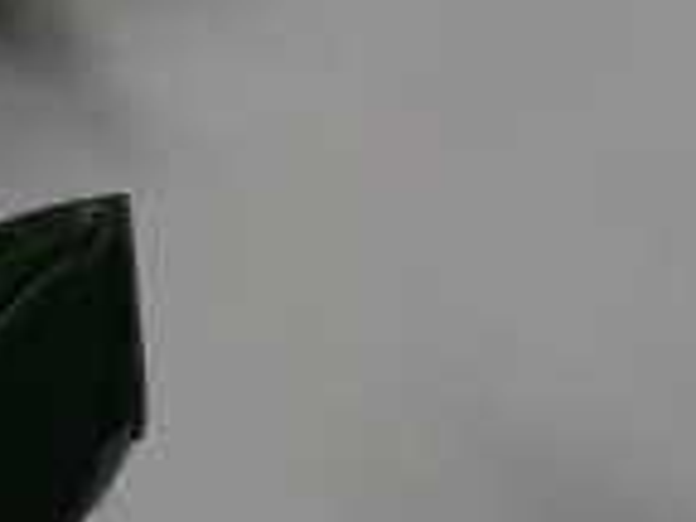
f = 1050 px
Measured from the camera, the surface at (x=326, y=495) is 0.210 metres away.
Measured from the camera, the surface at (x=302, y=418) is 0.224 metres away.
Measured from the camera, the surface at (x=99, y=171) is 0.306 metres away.
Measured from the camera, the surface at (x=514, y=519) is 0.190 metres away.
